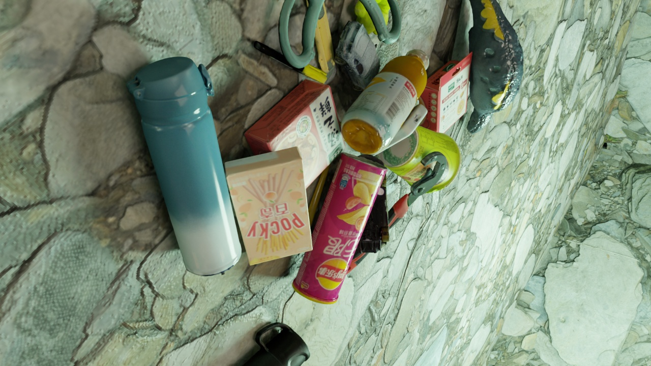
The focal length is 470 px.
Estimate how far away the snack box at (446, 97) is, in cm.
84.6
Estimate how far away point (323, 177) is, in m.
0.667
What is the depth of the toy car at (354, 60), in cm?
61.9
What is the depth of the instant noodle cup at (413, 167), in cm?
77.9
